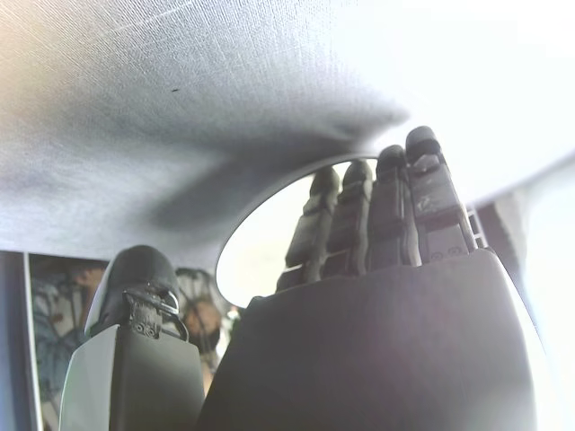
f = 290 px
The distance from the camera to point <546, 233> is 54.2 cm.
